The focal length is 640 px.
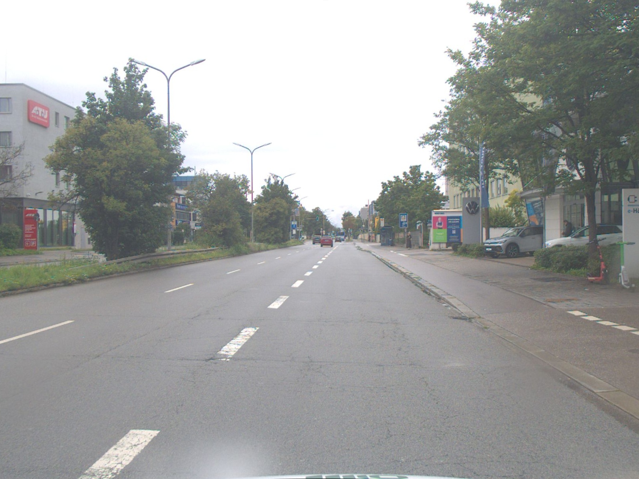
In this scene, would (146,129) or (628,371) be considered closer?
(628,371)

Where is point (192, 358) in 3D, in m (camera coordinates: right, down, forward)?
(-1.60, 1.42, 8.10)

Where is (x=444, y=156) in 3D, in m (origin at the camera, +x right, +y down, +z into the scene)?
(8.00, -5.06, 41.34)

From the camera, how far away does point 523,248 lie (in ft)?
117

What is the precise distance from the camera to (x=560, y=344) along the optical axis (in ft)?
31.1

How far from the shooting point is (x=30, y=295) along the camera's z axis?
15.7 metres

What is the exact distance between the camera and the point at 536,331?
1078cm

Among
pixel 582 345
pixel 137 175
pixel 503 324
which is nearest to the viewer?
pixel 582 345

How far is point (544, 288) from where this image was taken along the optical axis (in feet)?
58.5

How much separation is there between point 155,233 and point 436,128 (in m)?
20.6

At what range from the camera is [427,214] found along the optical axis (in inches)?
2544

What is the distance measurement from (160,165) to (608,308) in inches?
751

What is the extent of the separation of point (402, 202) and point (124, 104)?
4437 cm

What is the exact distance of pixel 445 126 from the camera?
41176 mm

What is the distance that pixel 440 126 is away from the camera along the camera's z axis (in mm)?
41447

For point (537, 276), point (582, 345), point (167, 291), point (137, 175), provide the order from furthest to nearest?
1. point (137, 175)
2. point (537, 276)
3. point (167, 291)
4. point (582, 345)

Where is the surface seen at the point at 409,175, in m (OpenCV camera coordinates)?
(10.51, -7.16, 75.57)

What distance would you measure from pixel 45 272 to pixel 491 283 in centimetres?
1322

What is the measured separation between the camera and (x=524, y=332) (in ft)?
34.9

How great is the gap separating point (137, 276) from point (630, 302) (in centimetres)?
1635

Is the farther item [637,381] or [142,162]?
[142,162]

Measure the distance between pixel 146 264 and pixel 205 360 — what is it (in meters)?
20.8

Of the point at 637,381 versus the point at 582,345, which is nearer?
the point at 637,381
